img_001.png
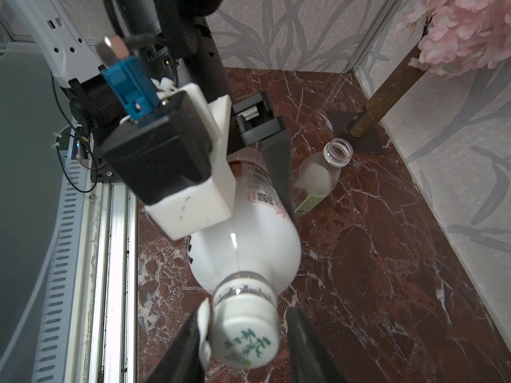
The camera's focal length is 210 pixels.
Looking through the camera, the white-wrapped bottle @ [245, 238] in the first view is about 11.9 cm away.
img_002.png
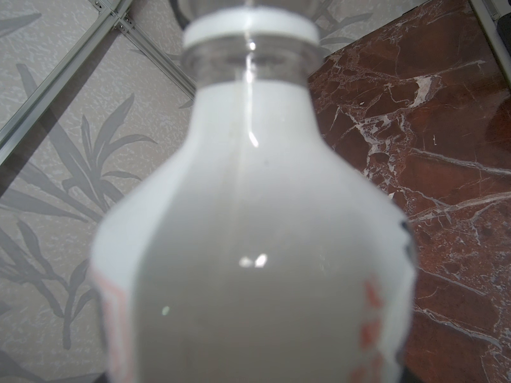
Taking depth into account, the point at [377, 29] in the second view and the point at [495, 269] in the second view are 49.6 cm apart.
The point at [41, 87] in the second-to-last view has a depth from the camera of 46.8 cm.
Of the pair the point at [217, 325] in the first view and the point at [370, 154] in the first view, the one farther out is the point at [370, 154] in the first view.
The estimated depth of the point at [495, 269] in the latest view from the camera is 22.0 cm.
